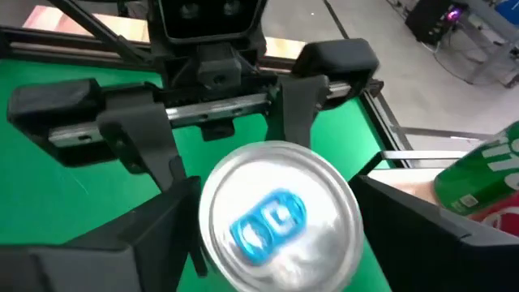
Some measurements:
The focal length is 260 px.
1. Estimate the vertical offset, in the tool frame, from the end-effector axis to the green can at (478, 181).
Down by 6.7 centimeters
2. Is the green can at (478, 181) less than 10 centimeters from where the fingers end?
No
